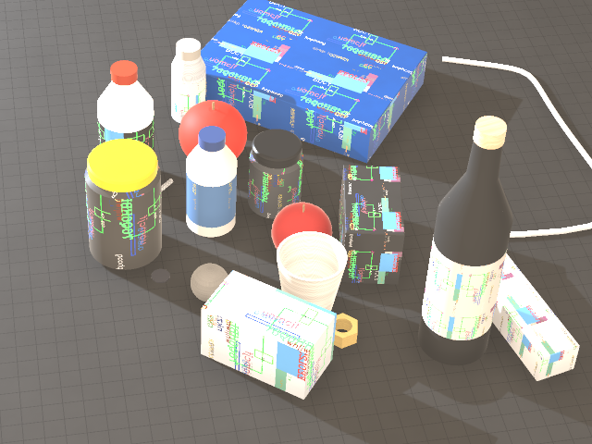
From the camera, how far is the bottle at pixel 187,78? Approximately 5.9ft.
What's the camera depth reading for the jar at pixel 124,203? Approximately 5.2ft.
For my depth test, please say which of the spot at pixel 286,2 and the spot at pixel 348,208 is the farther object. The spot at pixel 286,2.
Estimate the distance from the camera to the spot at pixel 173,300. Approximately 5.3ft.
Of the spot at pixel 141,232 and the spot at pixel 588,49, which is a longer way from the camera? The spot at pixel 588,49.
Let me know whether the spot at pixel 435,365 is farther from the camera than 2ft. Yes.
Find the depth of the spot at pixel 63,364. Approximately 5.1ft.
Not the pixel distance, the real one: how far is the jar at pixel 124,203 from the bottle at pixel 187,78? Approximately 0.9ft.
